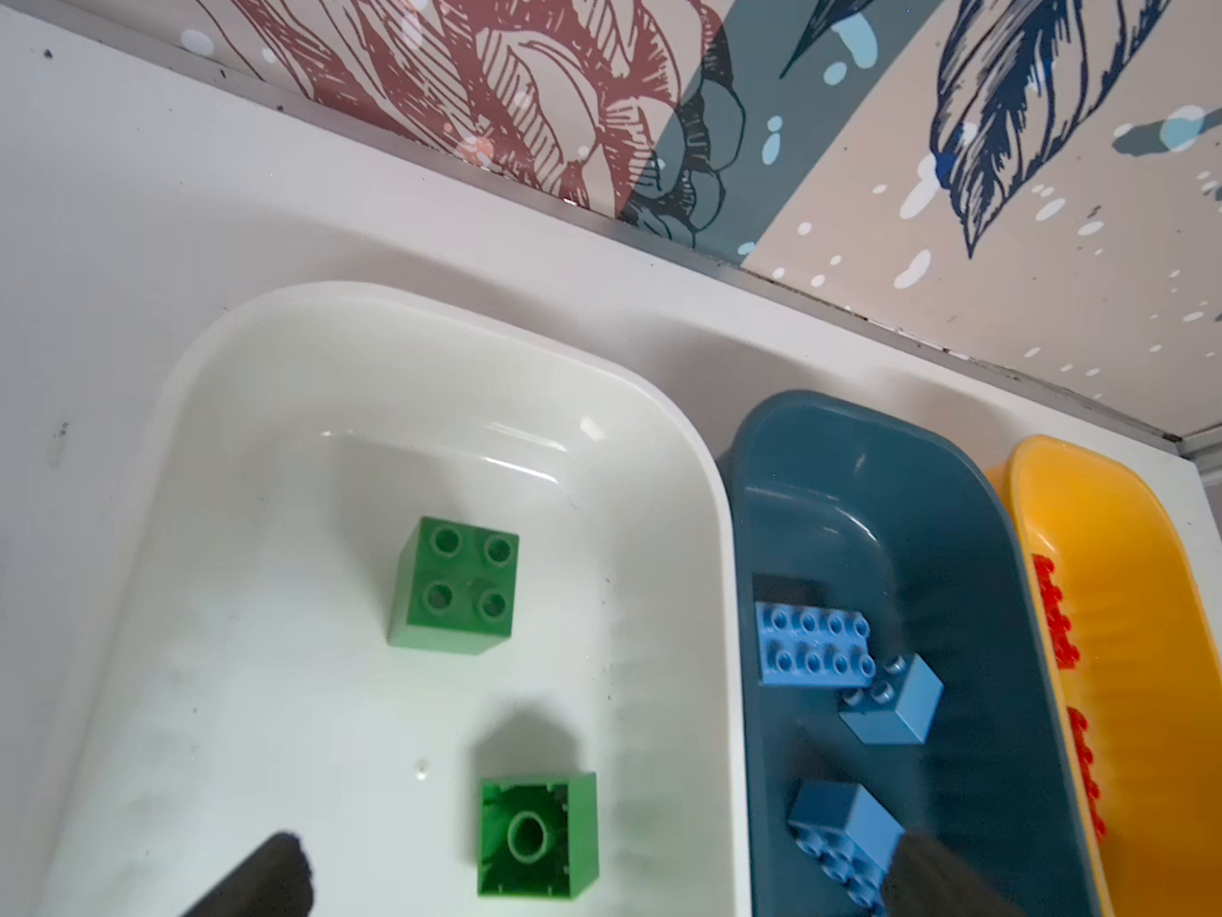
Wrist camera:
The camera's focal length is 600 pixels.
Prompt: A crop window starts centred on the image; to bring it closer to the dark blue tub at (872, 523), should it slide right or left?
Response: right

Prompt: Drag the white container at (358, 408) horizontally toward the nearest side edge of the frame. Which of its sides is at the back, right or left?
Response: right

